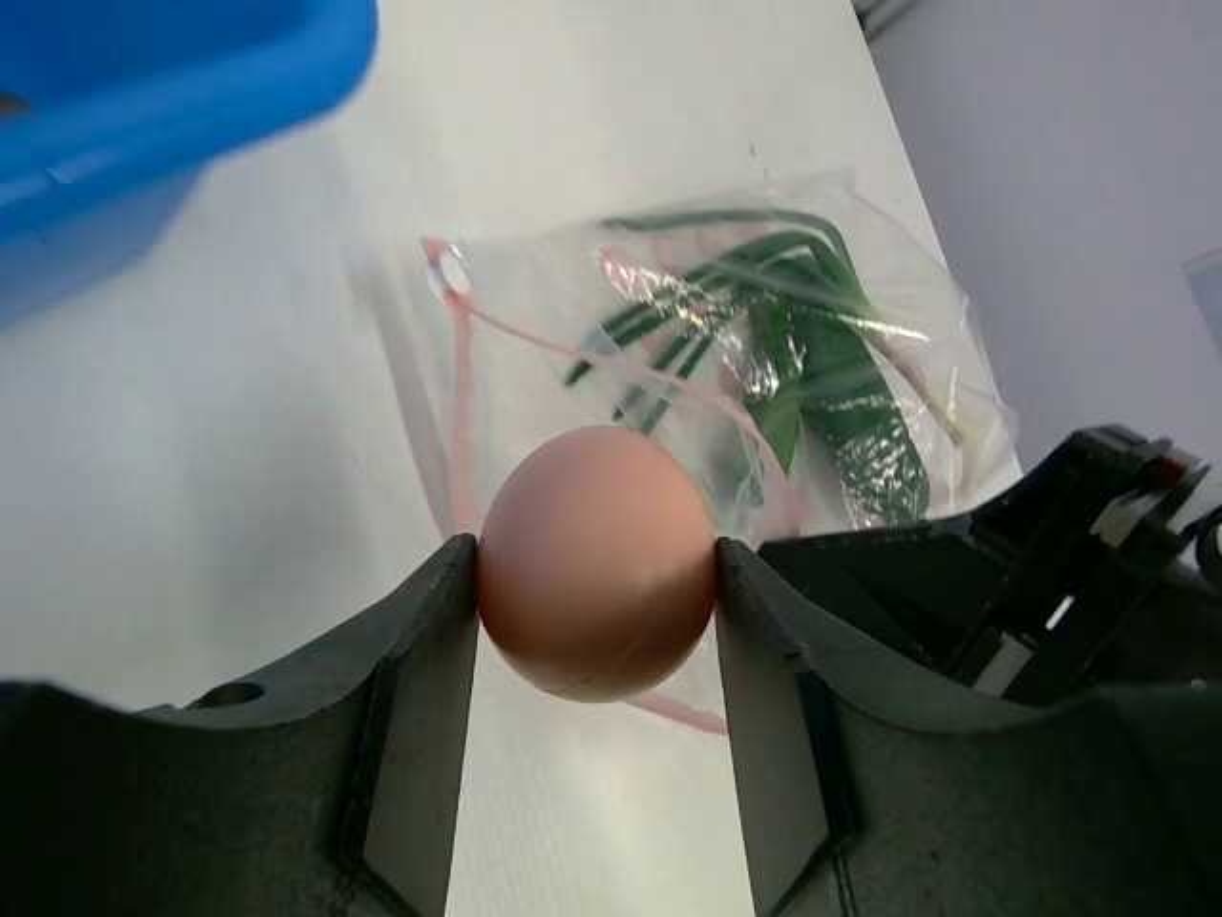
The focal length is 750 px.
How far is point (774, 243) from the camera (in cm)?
42.7
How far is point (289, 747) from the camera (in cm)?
5.5
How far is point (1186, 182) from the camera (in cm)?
55.4
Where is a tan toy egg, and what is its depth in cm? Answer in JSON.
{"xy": [592, 516], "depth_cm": 12.9}
